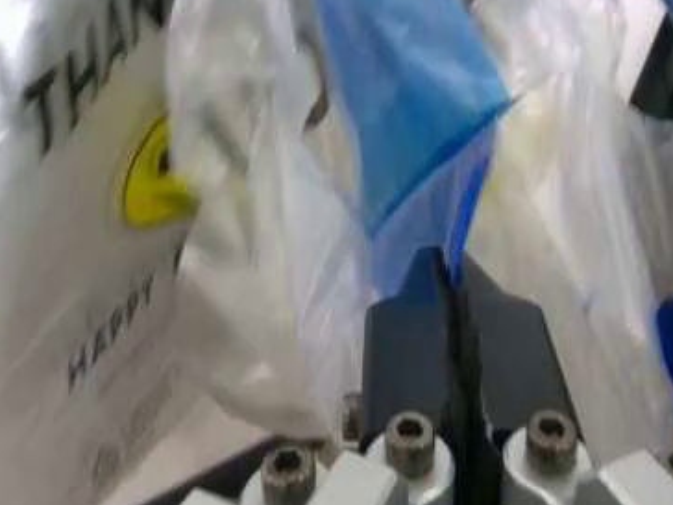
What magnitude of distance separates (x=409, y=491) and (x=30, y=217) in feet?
0.766

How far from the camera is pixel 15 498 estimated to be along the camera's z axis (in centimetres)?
33.1

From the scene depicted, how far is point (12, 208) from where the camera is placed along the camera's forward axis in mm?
254

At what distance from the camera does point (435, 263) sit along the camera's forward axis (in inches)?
5.22

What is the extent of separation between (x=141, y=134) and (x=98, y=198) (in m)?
0.037

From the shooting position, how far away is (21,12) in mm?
232

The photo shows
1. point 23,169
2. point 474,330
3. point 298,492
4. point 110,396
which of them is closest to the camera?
point 298,492

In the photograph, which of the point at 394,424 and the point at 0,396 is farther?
the point at 0,396

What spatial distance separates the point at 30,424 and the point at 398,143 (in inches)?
10.17

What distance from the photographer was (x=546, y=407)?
9.3 cm

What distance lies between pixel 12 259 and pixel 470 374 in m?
0.223

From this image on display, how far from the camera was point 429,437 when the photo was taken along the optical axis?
8.6 cm

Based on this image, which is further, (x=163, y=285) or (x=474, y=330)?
(x=163, y=285)

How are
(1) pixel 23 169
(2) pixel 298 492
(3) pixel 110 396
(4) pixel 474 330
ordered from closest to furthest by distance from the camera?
(2) pixel 298 492 < (4) pixel 474 330 < (1) pixel 23 169 < (3) pixel 110 396

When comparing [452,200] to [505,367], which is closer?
[505,367]

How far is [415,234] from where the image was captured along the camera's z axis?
0.143m

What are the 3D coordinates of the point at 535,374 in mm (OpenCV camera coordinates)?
(34, 16, 100)

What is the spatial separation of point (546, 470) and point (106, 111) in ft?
0.869

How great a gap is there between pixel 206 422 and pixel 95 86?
1.071 ft

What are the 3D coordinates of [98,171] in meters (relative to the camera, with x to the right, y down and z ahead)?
(-0.114, -0.029, 0.304)

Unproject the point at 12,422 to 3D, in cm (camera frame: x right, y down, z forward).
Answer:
(-15.6, 6.2, 30.4)

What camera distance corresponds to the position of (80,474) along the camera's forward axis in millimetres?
368

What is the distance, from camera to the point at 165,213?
0.371 metres
